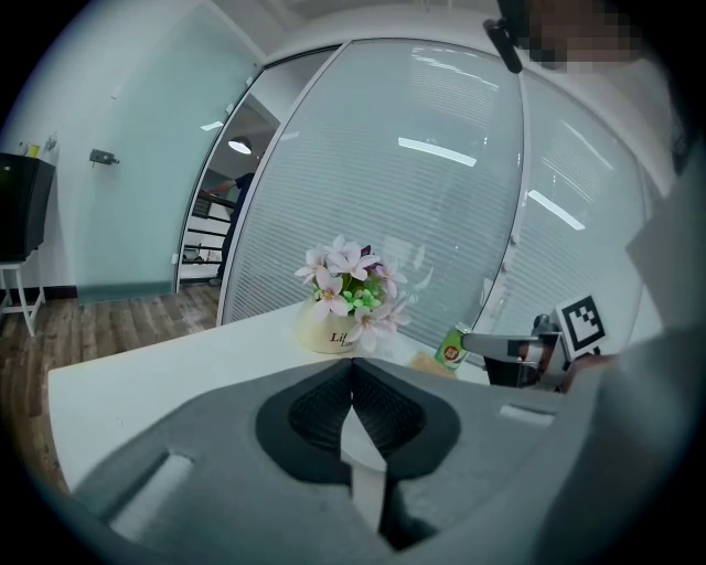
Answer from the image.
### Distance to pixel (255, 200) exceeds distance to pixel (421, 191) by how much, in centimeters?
21.2 centimeters

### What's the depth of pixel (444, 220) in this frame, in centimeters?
49.8 centimeters

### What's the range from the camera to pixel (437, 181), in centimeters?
49.6 centimeters

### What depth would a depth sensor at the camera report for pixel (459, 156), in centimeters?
46.4 centimeters

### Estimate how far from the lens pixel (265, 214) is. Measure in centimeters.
70.6 centimeters

